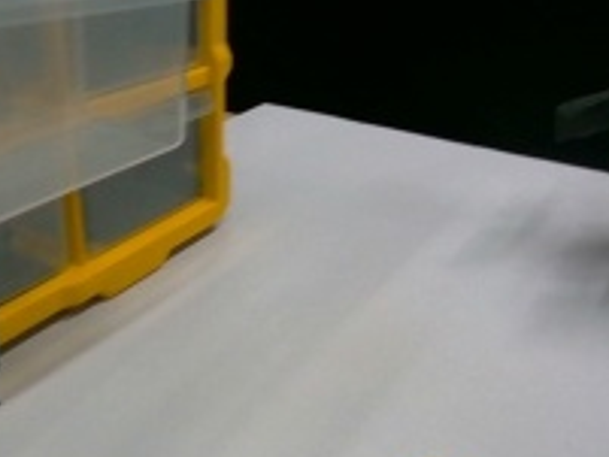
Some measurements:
Range to the spot at pixel (74, 137)? Tell me briefly. Answer: 9.4 inches or so.
With the spot at pixel (62, 246) as zero, what's the depth of the spot at pixel (328, 276)? Tell me briefly. Answer: 2.8 inches, approximately.
The spot at pixel (334, 349) closer than the spot at pixel (522, 440)? Yes or no? Answer: no
What's the length of the vector from the spot at pixel (62, 246) to the spot at pixel (328, 276)? Tell me briefly. Answer: Somewhere around 6.6 inches.
Along the viewing direction, how far away is the spot at pixel (131, 170)? Tell me briefly. Answer: 15.5 inches or so.
